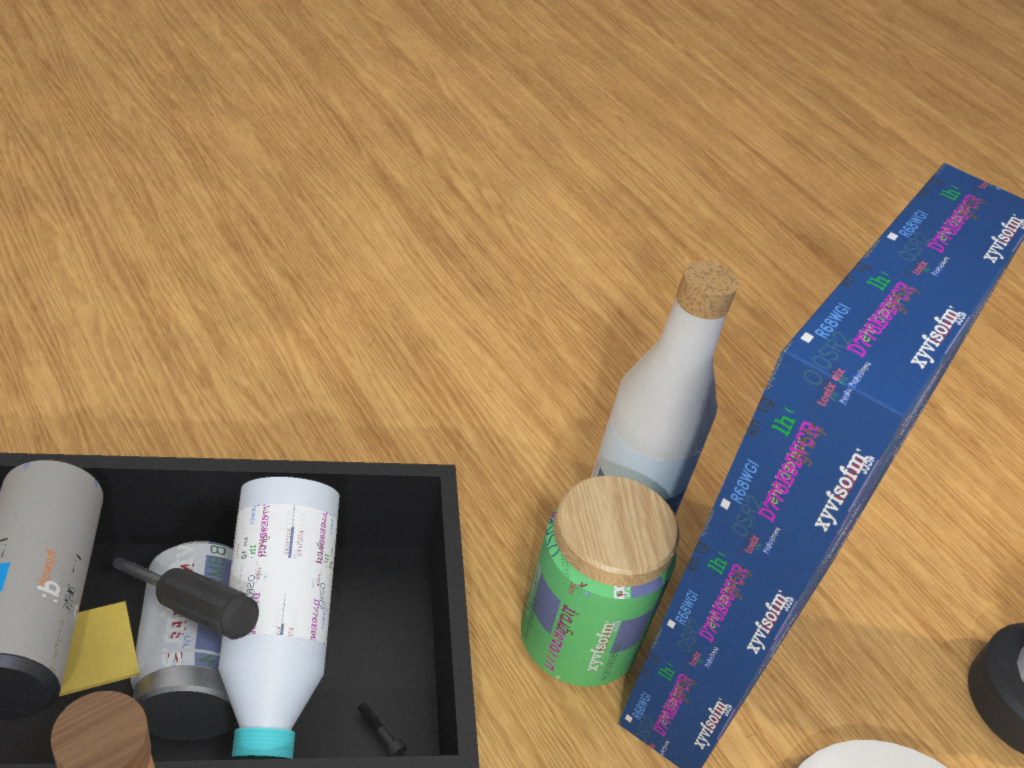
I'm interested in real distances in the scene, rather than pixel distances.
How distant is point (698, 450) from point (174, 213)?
1.694ft

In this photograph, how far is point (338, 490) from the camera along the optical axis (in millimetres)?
669

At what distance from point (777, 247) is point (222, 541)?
0.594m

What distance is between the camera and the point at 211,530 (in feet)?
2.245

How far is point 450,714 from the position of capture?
579 mm

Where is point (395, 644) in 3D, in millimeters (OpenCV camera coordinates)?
(-70, 158, 664)

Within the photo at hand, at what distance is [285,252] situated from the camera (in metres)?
0.916

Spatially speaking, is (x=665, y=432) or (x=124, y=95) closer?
(x=665, y=432)

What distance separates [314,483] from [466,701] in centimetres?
14.0

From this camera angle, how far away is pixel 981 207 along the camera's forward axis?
54.3cm

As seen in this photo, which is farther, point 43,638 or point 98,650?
point 98,650

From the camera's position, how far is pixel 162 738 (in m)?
0.600

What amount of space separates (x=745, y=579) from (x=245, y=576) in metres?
0.252

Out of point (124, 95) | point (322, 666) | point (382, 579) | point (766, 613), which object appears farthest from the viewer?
point (124, 95)

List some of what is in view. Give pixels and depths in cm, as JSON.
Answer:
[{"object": "bottle", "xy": [288, 607], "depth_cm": 55.8}, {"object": "screwdriver", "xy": [200, 599], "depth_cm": 54.9}]

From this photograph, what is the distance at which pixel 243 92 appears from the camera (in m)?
1.082

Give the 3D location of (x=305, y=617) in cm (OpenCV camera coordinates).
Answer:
(-10.6, 11.9, 56.1)

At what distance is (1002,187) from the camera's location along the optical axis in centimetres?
117.6
